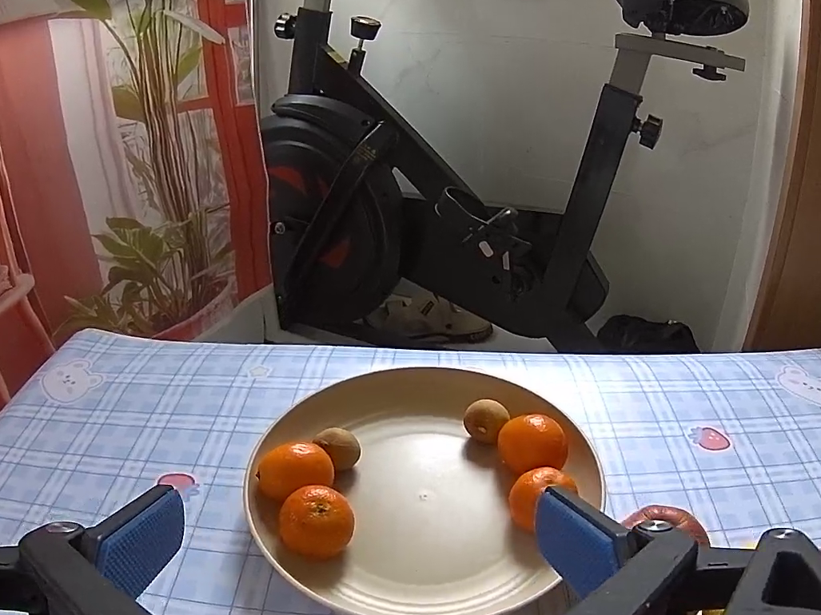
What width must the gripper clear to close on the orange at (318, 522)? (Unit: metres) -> about 0.037 metres
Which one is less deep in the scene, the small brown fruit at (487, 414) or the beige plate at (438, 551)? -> the beige plate
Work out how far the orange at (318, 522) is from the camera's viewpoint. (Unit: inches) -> about 11.2 inches
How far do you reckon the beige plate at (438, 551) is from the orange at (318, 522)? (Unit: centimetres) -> about 6.7 centimetres
